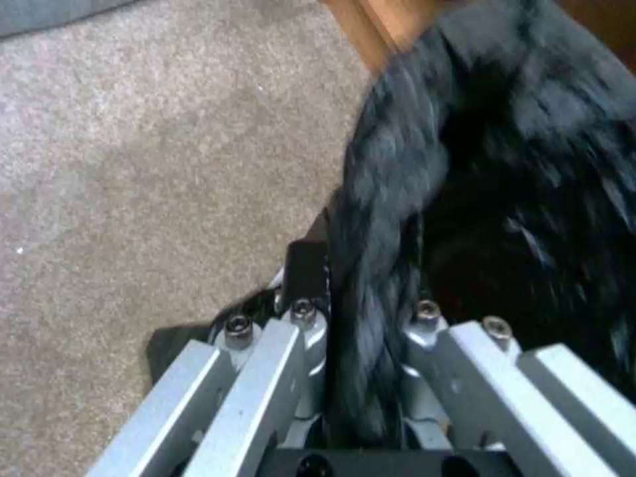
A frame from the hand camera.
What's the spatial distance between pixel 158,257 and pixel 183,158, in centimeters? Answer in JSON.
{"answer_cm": 9.0}

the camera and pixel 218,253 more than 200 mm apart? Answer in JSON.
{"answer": true}

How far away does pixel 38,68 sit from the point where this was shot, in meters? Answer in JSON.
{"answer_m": 0.325}

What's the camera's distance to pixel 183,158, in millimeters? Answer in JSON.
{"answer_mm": 356}

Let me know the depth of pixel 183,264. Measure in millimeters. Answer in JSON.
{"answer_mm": 324}

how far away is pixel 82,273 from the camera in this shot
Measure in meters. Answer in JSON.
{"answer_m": 0.286}

